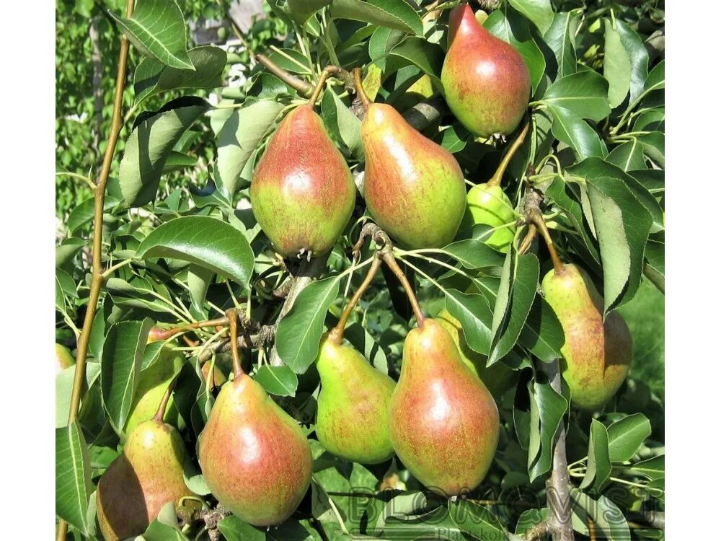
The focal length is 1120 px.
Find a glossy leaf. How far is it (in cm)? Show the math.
Position in the image: (202, 246)
Opposite edges: (148, 234), (254, 259)
Span in pixels = √((254 - 148)² + (259 - 234)²) = 109 px
Real span ≈ 5.8 cm
Depth = focal length · real span / span in pixels = 1120 · 5.8 / 109 = 59.6 cm
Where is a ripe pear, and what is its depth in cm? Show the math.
Position in the image: (442, 415)
Opposite edges: (423, 319), (458, 494)
Span in pixels = √((458 - 423)² + (494 - 319)²) = 178 px
Real span ≈ 9.6 cm
Depth = focal length · real span / span in pixels = 1120 · 9.6 / 178 = 60.4 cm
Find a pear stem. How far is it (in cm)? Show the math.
Position in the image: (354, 301)
Opposite edges: (332, 341), (379, 252)
Span in pixels = √((379 - 332)² + (341 - 252)²) = 101 px
Real span ≈ 5.7 cm
Depth = focal length · real span / span in pixels = 1120 · 5.7 / 101 = 63.2 cm
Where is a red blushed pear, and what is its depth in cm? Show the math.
Position in the image: (409, 179)
Opposite edges: (356, 71), (443, 246)
Span in pixels = √((443 - 356)² + (246 - 71)²) = 195 px
Real span ≈ 10.8 cm
Depth = focal length · real span / span in pixels = 1120 · 10.8 / 195 = 62.0 cm
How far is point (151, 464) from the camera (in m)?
0.641
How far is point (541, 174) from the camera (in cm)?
69.4
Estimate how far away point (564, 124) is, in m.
0.680
